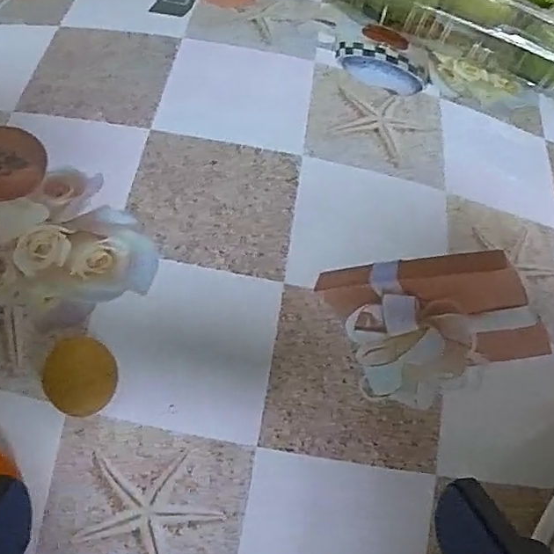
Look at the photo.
Q: In a horizontally flipped print of this photo, which half, right or left, should you tell a friend to check for the small yellow fruit seen at [80, 374]?
A: right
Q: To back away from the small yellow fruit seen at [80, 374], should the gripper move toward the right or left side of the image?
A: right
